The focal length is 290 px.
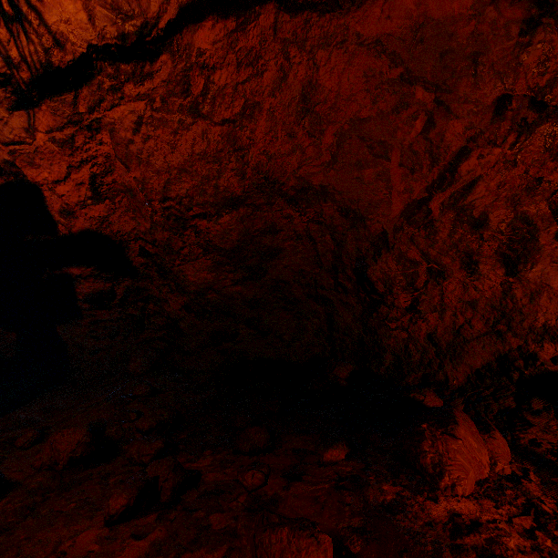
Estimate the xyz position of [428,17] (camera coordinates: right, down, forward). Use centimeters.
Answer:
(85, -148, 166)

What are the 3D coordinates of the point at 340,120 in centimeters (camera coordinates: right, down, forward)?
(41, -105, 193)

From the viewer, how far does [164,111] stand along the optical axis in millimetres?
1973

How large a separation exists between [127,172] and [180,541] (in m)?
2.18

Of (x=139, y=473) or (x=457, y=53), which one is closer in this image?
(x=139, y=473)

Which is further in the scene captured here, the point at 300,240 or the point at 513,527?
the point at 300,240

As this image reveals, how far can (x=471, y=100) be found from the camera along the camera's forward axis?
1.73 m

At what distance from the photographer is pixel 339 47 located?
1826 millimetres

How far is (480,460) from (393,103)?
198 cm

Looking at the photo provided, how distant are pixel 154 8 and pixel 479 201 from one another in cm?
233

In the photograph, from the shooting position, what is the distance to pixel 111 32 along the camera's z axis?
1825 millimetres

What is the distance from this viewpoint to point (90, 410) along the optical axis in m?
2.11

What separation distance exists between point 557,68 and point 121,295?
3.31 meters

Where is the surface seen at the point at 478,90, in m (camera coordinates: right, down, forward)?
(1.17, -1.10, 1.70)

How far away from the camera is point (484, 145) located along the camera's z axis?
5.82 feet

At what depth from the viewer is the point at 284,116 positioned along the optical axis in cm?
195

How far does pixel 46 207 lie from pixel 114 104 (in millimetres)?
1030

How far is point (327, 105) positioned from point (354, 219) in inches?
29.9

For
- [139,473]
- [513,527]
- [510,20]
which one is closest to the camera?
[513,527]

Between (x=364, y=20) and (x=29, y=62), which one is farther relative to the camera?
(x=29, y=62)

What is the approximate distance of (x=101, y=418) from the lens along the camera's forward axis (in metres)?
1.93

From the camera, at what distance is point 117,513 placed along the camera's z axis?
1149 millimetres

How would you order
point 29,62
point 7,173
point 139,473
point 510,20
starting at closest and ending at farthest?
1. point 139,473
2. point 510,20
3. point 29,62
4. point 7,173
